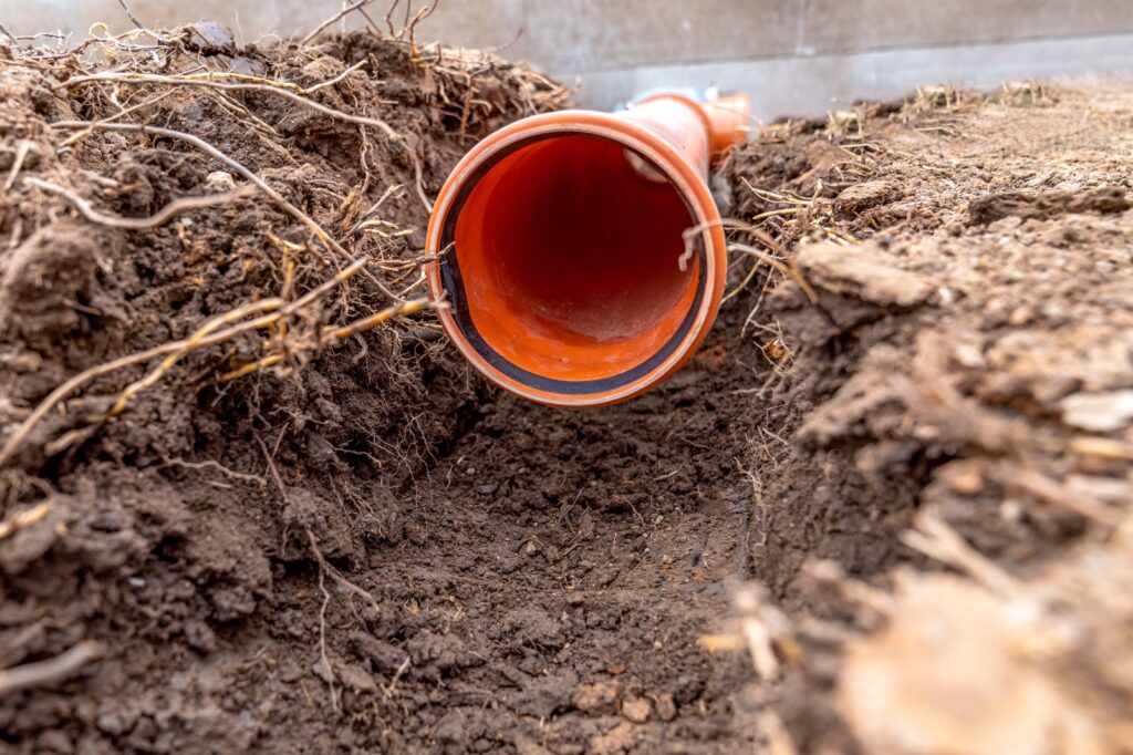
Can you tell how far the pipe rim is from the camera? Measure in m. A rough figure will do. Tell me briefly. Estimated at 0.47 m.
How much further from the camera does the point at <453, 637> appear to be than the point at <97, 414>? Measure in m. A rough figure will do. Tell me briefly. That's about 0.06 m.
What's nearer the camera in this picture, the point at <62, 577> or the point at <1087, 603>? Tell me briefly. The point at <1087, 603> is in front.
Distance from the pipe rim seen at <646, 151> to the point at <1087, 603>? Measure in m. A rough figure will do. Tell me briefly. Just about 0.27 m.
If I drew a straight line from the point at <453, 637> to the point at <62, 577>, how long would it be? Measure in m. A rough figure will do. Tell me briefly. About 0.15 m apart.
